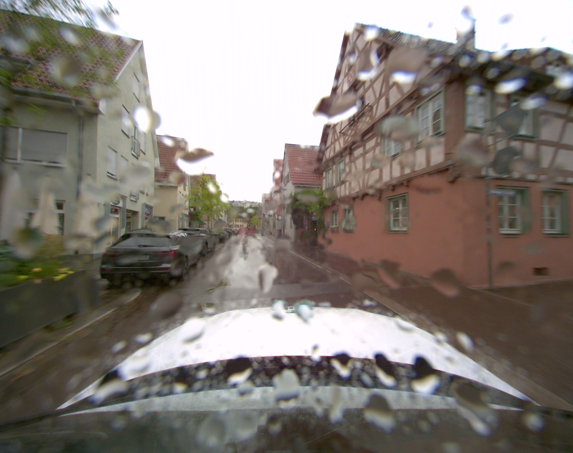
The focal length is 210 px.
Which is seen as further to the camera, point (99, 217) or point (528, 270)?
point (528, 270)

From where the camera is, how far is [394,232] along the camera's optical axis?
7561 millimetres

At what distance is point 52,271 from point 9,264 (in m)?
0.45

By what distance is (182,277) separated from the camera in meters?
5.51

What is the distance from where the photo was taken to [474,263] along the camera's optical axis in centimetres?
529

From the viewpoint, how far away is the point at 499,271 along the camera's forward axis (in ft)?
17.9

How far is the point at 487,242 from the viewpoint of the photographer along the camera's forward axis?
17.8 ft

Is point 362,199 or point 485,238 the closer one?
point 485,238

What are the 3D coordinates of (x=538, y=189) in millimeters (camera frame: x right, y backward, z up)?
(6815, -5887, 978)

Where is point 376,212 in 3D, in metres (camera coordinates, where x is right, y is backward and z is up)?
(3.43, -8.55, 0.48)

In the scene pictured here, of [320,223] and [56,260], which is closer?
[56,260]

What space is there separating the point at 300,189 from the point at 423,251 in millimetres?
16178

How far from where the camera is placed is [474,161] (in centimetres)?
552

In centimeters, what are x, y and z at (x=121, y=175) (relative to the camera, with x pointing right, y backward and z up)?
(-926, -1177, 272)

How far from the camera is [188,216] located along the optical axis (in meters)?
28.3

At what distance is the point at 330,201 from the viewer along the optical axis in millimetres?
12598

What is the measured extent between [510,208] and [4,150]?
10848mm

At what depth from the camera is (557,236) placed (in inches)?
234

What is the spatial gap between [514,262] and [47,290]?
966 centimetres

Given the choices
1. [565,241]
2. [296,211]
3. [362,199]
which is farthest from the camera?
[296,211]

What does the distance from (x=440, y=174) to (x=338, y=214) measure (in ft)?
21.4

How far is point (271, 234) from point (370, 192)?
41.3 meters

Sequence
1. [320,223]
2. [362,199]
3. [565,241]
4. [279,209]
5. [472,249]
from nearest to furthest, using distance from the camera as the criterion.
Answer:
[472,249] < [565,241] < [362,199] < [320,223] < [279,209]
